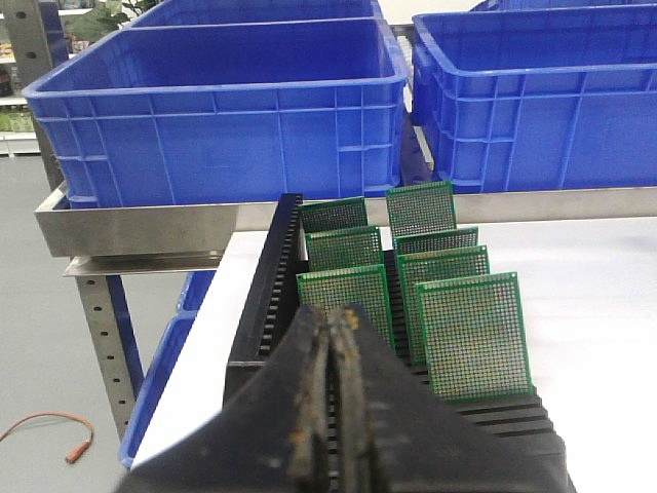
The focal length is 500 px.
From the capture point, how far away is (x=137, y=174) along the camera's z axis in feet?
1.898

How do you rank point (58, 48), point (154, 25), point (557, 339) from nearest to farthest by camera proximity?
point (557, 339) < point (58, 48) < point (154, 25)

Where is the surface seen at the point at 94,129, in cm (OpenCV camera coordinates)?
(-25.3, -10.4, 55.1)

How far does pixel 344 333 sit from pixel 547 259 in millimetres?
497

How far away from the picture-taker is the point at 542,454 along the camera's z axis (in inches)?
10.69

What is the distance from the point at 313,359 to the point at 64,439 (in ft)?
4.708

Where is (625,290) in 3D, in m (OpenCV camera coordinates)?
(0.278, 0.060, 0.479)

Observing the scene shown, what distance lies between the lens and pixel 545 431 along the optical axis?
11.11 inches

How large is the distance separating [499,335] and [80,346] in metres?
1.573

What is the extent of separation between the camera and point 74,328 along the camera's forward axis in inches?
65.53

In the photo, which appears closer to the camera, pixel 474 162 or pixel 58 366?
pixel 474 162

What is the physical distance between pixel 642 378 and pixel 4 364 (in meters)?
1.692

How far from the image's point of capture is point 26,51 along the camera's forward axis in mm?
613

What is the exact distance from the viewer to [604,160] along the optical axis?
56.9 centimetres

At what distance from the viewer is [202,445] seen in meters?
0.061

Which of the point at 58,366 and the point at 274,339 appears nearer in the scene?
the point at 274,339

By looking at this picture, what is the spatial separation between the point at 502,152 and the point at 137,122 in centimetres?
40.0

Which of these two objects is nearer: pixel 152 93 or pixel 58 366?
pixel 152 93

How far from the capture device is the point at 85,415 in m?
1.321

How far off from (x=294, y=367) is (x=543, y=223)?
0.600 m

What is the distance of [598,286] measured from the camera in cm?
48.7

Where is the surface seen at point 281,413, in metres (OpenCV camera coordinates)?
(-0.006, 0.026, 0.070)

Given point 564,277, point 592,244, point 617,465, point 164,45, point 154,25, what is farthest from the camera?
point 154,25
